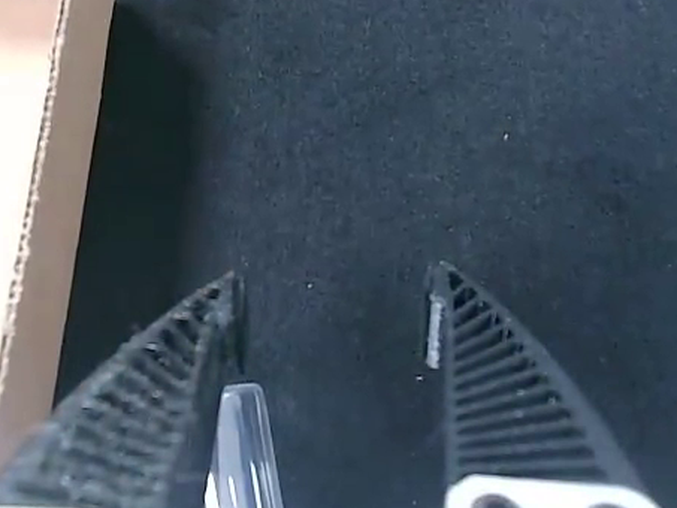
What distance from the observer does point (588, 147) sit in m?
0.211

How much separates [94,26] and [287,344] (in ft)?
0.310

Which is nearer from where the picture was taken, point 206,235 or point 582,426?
point 582,426

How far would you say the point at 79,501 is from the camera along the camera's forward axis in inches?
3.25

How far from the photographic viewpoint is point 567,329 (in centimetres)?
19.7

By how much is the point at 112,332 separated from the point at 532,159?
13.1 cm

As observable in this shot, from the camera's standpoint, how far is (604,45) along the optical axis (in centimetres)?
22.0

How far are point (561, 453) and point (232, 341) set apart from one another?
5.9 cm

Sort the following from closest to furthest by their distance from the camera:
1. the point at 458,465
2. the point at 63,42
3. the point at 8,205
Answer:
the point at 458,465, the point at 63,42, the point at 8,205

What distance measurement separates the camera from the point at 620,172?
0.690ft

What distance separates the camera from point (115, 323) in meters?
0.176

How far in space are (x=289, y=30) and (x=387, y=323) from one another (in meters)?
0.093

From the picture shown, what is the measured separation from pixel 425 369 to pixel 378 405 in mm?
16

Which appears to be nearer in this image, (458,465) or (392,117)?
(458,465)

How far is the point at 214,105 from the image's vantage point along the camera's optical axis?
0.194m

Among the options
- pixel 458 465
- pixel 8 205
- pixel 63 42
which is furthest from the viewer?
pixel 8 205

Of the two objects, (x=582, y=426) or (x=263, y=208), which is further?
(x=263, y=208)

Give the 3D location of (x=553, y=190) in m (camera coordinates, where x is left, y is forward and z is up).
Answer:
(-0.064, 0.206, 0.019)

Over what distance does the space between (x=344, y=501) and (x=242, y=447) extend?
1.18 inches

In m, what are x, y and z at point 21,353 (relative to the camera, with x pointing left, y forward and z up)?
(0.058, 0.125, -0.018)

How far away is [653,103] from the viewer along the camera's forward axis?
218 mm

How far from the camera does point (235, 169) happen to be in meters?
0.191

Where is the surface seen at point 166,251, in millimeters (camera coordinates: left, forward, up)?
(47, 183, 1)
